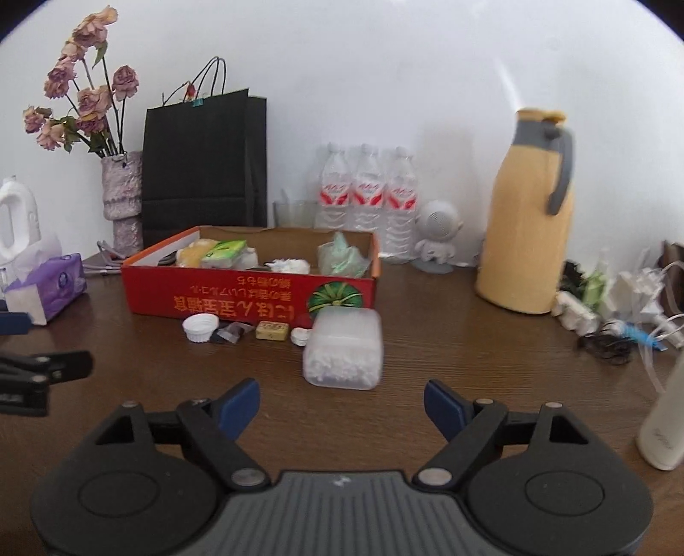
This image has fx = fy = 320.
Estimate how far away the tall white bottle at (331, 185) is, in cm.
57.6
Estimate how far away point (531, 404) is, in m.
0.25
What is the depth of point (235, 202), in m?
0.52
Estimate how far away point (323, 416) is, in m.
0.24
